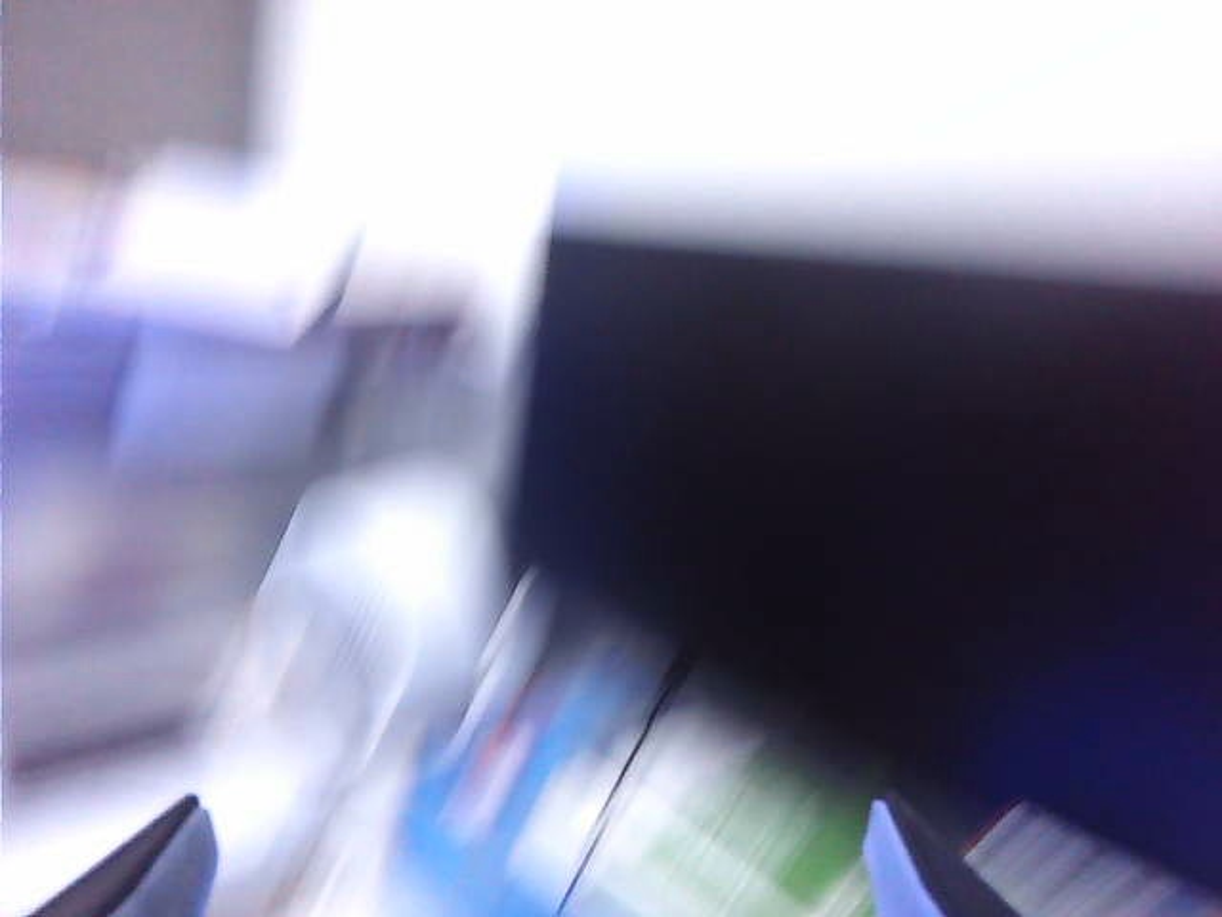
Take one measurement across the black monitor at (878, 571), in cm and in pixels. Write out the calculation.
Real size ≈ 27.7 cm
Edges: (862, 739), (908, 268)
Size in pixels = √((908 − 862)² + (739 − 268)²) = 473 px
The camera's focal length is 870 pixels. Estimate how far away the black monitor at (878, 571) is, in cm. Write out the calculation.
Depth = focal length × real size / size in pixels = 870 × 27.7 / 473 = 50.9 cm
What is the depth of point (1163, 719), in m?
0.418
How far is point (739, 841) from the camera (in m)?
0.600
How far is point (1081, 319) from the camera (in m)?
0.416
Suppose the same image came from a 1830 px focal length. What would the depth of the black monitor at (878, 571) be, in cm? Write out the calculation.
Depth = focal length × real size / size in pixels = 1830 × 27.7 / 473 = 107.2 cm
